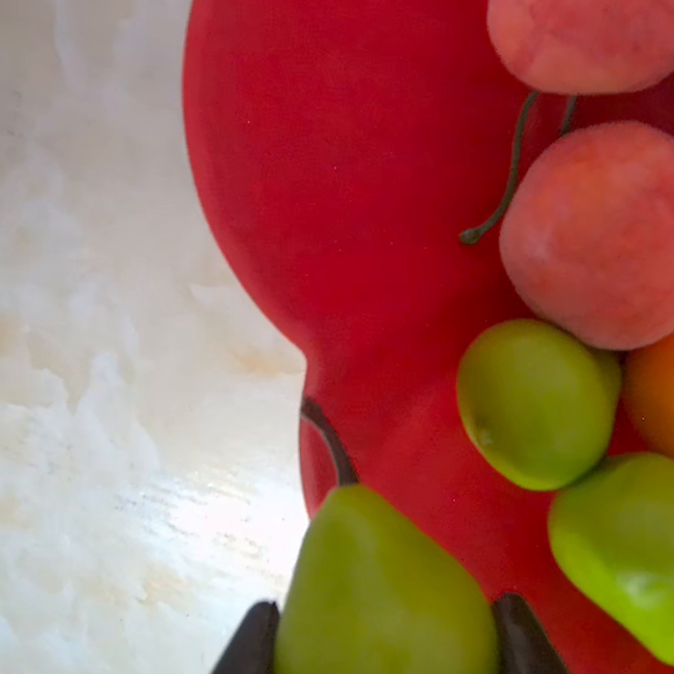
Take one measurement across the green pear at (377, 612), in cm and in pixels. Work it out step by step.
Real size ~ 2.8 cm
Edge pixels: (285, 601), (495, 626)
Apparent size = sqrt((495 - 285)**2 + (626 - 601)**2) = 211 px
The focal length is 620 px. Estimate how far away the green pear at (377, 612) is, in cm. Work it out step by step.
Depth = focal length * real size / apparent size = 620 * 2.8 / 211 = 8.2 cm
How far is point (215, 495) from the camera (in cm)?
17.5
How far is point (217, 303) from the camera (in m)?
0.17
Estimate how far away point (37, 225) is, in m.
0.17
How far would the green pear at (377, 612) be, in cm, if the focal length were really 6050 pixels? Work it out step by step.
Depth = focal length * real size / apparent size = 6050 * 2.8 / 211 = 80.3 cm
